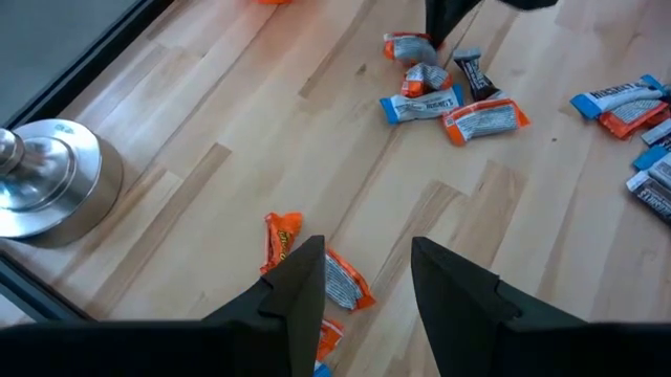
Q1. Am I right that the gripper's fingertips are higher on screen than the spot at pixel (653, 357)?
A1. yes

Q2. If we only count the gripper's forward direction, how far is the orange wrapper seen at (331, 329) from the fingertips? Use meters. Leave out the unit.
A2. 0.14

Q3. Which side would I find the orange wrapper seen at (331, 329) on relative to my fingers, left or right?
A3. left

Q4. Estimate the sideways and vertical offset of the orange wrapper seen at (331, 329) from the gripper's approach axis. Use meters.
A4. left: 0.02 / down: 0.15

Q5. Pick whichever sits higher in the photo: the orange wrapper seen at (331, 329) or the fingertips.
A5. the fingertips

